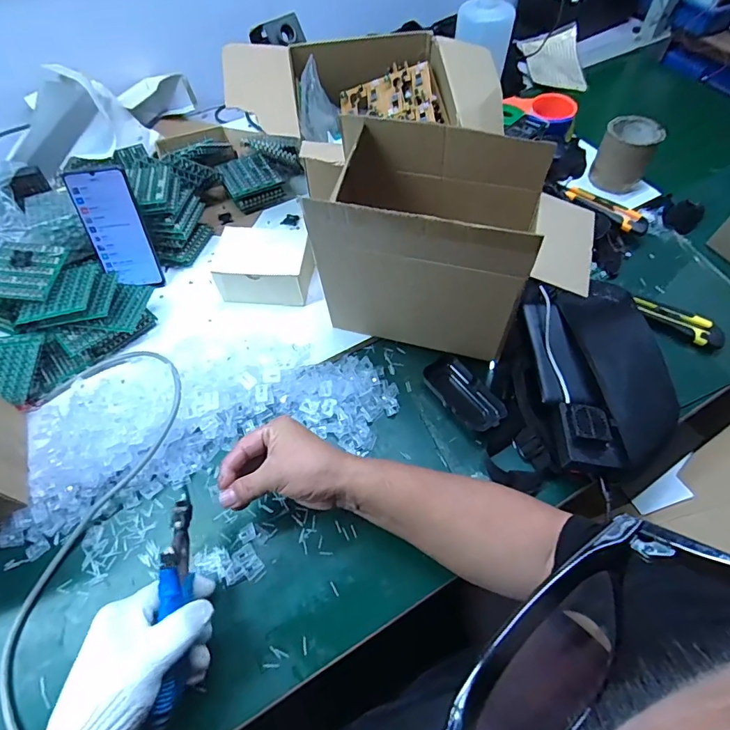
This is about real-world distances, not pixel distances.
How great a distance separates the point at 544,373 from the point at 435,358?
137mm

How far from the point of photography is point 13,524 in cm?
48.2

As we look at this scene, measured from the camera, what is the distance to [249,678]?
42.5 centimetres

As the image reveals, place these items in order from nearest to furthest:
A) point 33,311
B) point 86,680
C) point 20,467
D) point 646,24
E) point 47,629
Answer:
point 86,680
point 47,629
point 20,467
point 33,311
point 646,24

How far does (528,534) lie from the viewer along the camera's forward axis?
16.15 inches

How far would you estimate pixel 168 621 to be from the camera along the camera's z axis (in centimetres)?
37.3

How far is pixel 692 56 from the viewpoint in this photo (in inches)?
43.34

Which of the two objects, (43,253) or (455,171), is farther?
(43,253)

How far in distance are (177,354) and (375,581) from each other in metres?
0.357

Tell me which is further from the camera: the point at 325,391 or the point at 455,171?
the point at 325,391

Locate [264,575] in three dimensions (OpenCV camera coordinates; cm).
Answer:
(-10.5, 21.9, 46.5)

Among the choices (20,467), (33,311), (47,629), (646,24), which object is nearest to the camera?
(47,629)

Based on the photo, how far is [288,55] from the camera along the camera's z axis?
62.5 centimetres

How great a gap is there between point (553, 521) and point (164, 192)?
0.620 metres

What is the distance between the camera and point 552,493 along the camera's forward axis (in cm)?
52.5

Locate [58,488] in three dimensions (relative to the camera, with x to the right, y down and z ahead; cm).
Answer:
(-33.8, 13.7, 49.1)

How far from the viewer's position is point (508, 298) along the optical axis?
1.487 feet

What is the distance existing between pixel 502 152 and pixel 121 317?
1.629 ft

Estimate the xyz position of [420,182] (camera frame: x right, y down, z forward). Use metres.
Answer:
(0.063, -0.208, 0.507)

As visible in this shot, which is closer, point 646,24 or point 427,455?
point 427,455

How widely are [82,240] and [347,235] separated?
412 mm

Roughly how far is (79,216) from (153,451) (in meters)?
0.340

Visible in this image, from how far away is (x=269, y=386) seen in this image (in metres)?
0.545
